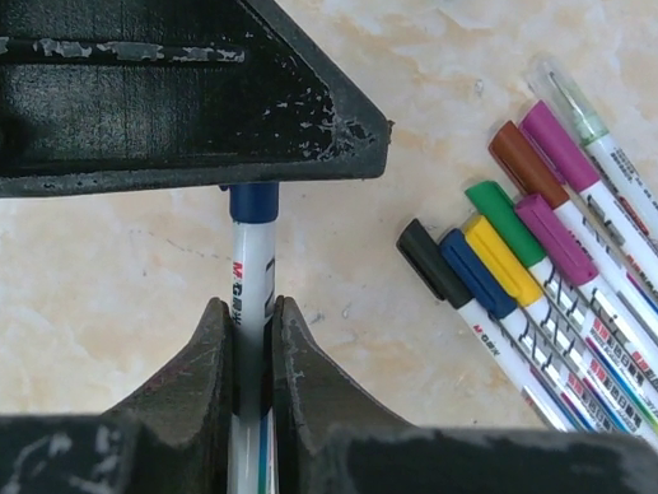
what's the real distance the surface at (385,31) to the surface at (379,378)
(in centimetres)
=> 16.0
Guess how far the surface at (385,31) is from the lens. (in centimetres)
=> 26.0
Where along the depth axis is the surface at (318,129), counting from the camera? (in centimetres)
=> 10.5
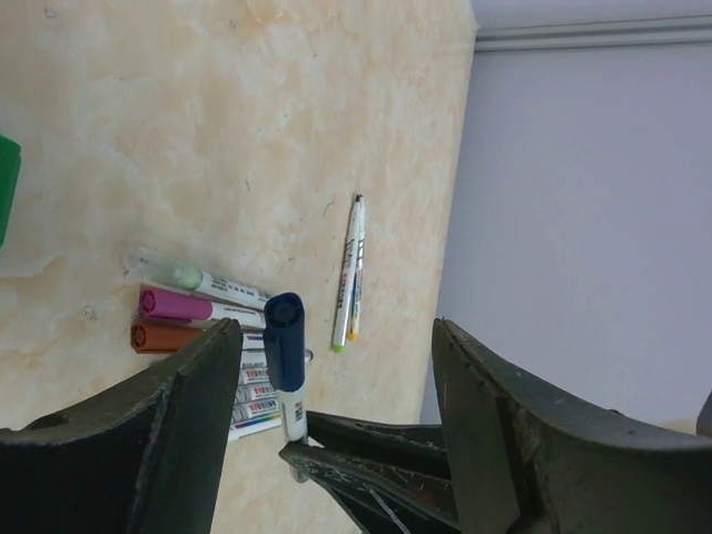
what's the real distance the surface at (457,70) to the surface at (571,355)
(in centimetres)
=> 45.2
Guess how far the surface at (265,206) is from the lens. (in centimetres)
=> 29.1
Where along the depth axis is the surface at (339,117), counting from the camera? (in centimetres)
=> 36.4
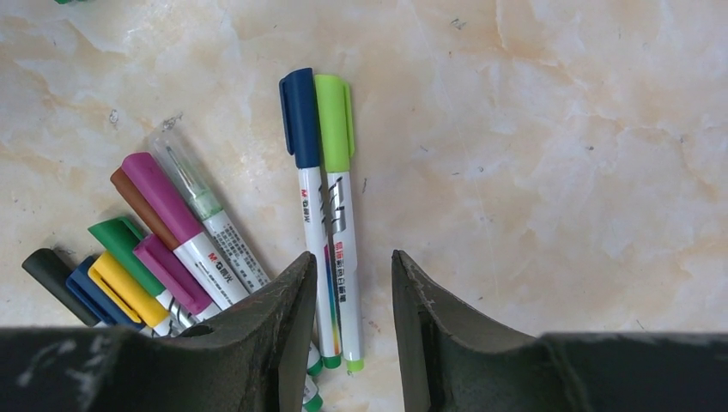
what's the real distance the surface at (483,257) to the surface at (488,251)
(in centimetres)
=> 0.4
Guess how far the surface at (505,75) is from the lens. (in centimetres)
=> 16.9
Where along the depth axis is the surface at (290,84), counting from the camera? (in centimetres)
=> 15.5
